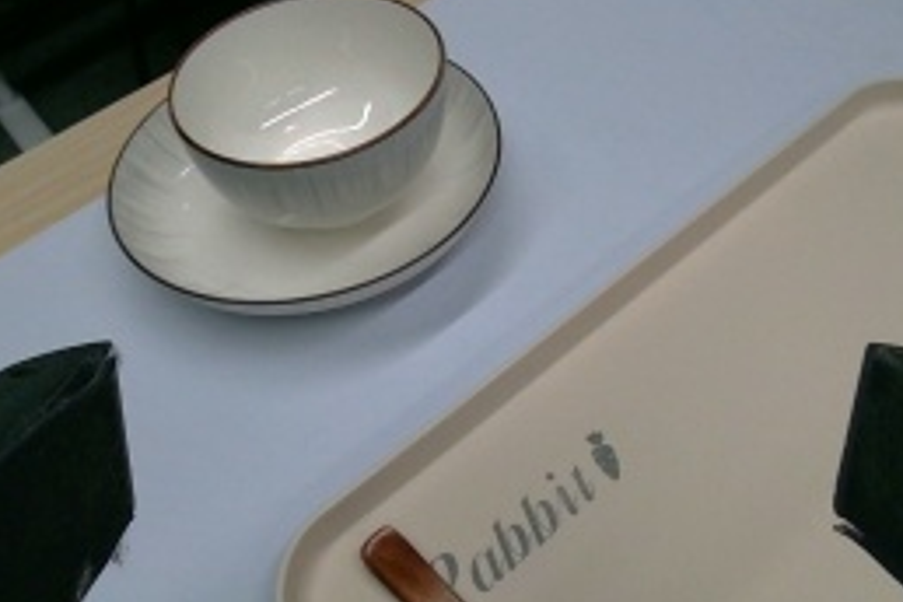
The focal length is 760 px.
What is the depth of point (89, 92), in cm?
154.7
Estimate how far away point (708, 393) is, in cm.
28.4
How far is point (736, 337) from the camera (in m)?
0.297
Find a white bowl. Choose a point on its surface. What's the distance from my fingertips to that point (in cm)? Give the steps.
Where the fingertips would meet: pixel (498, 384), depth ≈ 11.2 cm
White bowl: pixel (302, 92), depth ≈ 34.8 cm
Ahead = object depth - fingertip depth = 34.8 - 11.2 = 23.6 cm
Right of the fingertips ≈ -6.9 cm
Down from the fingertips ≈ -13.0 cm
Total distance = √(ahead² + right² + down²) = √(23.6² + (-6.9)² + (-13.0)²) = 27.8 cm
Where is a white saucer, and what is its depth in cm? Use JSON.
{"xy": [264, 271], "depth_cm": 33.8}
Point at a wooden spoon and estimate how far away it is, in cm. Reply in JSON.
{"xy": [397, 565], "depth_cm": 25.5}
